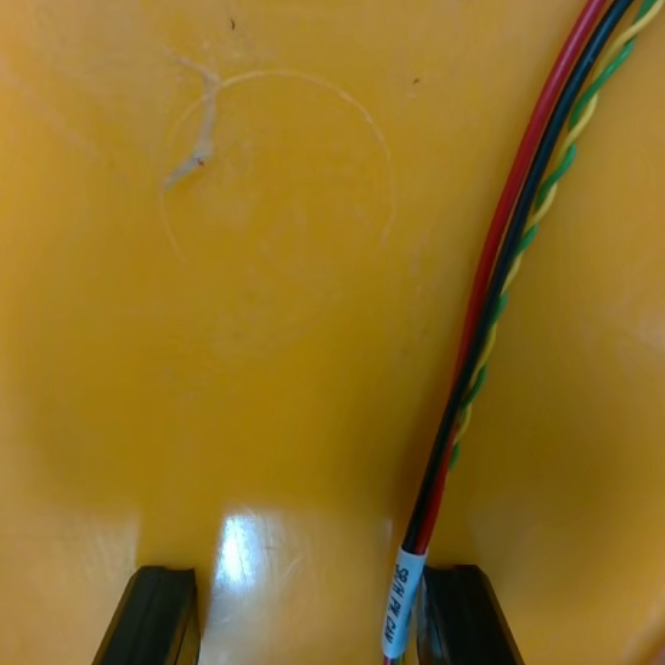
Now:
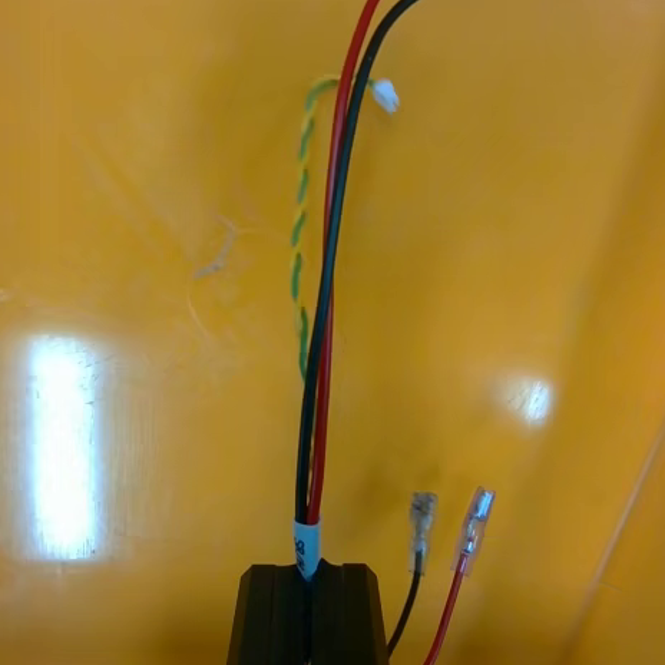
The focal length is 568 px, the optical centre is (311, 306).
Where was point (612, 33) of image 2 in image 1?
out of view
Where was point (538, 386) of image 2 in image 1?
out of view
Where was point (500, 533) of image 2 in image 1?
out of view
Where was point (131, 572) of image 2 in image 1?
out of view
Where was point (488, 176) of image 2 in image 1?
out of view
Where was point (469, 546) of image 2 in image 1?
out of view
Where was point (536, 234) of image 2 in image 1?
out of view
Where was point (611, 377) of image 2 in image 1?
out of view
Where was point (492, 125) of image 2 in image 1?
out of view
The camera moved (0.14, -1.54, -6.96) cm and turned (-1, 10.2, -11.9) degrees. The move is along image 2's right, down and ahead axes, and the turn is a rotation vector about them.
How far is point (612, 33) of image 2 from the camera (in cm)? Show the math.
Same point in image 1: out of view, so can't triangulate
Depth by eye ≈ 13.1 cm
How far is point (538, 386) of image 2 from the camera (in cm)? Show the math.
Same point in image 1: out of view, so can't triangulate
Depth by eye ≈ 16.4 cm
